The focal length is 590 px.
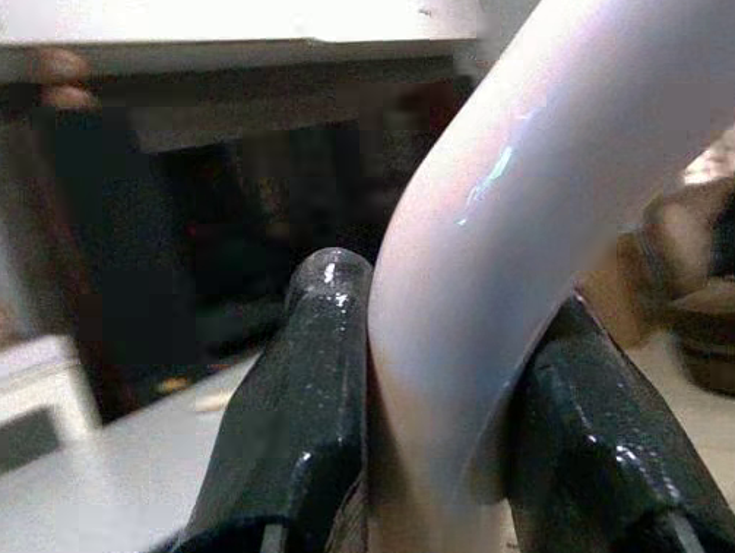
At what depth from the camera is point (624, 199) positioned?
62 mm

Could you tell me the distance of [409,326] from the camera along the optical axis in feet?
0.218

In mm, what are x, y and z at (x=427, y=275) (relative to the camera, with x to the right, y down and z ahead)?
(7, 0, 65)

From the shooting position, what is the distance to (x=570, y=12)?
60 millimetres

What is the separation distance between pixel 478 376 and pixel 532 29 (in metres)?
0.039

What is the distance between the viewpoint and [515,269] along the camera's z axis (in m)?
0.062

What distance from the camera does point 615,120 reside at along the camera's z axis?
5.8cm

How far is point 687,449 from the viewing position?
57mm

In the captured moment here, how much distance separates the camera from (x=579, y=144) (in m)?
0.059

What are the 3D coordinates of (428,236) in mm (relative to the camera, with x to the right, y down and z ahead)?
(7, -4, 65)

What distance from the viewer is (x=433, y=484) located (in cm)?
7.1

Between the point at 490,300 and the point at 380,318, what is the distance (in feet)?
0.044

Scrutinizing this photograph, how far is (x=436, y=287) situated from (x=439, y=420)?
0.051 ft

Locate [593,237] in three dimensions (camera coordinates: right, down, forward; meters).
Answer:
(0.024, -0.004, 0.063)

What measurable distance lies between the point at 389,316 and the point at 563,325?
0.019m

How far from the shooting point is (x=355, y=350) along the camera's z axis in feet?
0.210

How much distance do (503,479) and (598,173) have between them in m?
0.039
